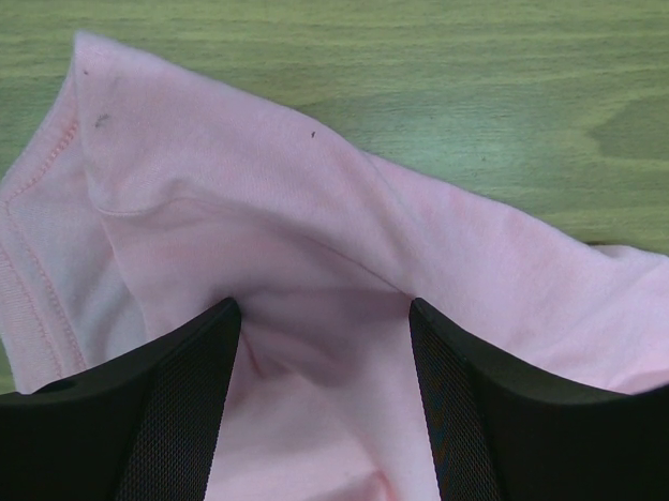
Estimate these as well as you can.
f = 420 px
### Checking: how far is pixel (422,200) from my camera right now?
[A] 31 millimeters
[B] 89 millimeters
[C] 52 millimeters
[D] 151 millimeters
[D] 151 millimeters

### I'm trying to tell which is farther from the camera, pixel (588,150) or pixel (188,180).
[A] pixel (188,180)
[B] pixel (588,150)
[B] pixel (588,150)

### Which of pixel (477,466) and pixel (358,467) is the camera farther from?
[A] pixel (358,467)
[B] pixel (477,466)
[A] pixel (358,467)

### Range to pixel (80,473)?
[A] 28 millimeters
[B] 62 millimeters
[B] 62 millimeters

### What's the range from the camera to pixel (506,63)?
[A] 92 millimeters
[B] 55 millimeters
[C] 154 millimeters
[C] 154 millimeters

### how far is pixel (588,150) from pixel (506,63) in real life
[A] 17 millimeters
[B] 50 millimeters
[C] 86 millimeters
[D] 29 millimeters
[B] 50 millimeters

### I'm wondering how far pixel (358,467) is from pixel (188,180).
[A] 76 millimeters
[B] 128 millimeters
[B] 128 millimeters

